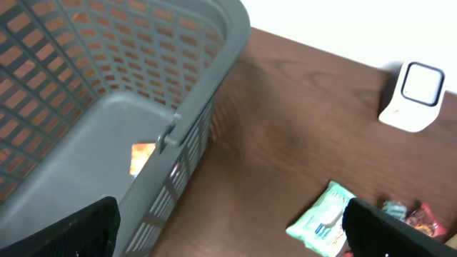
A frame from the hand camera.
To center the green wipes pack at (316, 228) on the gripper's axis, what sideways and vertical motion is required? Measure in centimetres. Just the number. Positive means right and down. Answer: [13.8, 23.1]
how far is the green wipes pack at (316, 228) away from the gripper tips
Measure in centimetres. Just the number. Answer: 32.8
